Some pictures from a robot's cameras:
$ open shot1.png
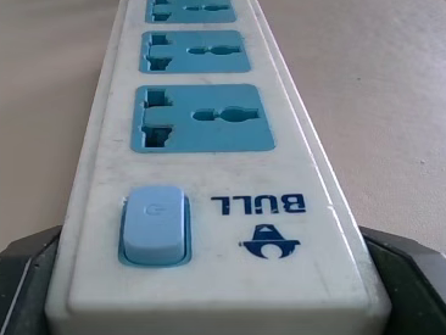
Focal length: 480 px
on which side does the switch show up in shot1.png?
left
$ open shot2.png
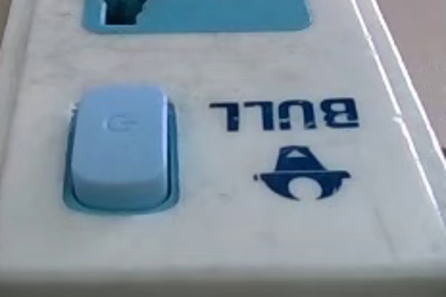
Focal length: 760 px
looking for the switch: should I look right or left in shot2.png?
left
